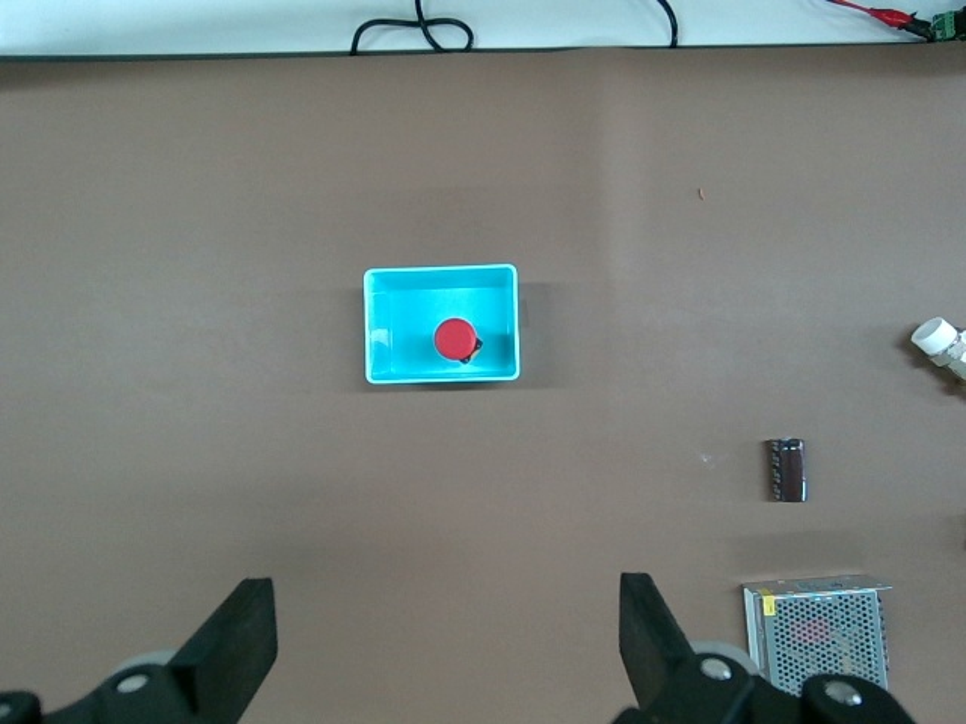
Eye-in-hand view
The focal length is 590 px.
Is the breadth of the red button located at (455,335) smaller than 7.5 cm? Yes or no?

Yes

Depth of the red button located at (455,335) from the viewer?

535 mm

